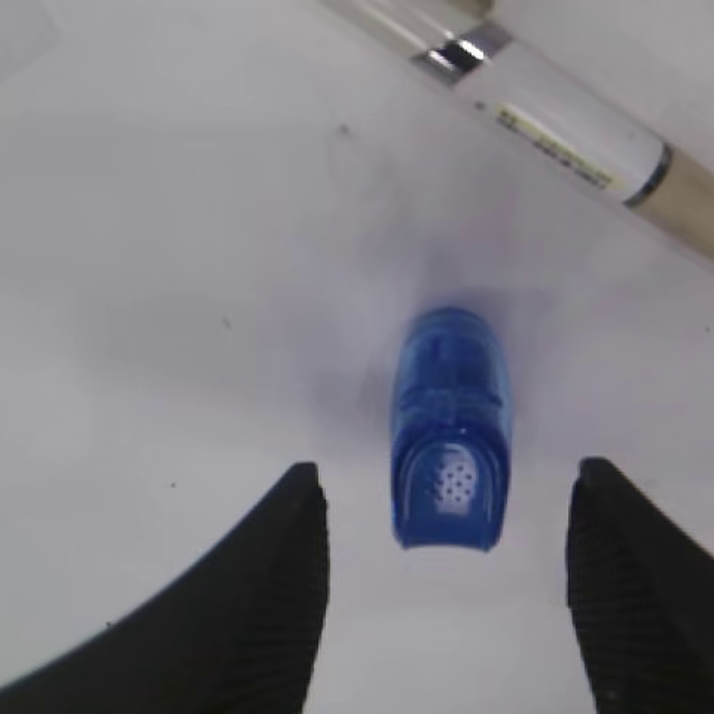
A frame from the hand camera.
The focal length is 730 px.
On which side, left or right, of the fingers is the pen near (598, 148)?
right
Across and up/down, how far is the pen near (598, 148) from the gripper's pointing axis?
right: 2.5 cm, up: 5.1 cm
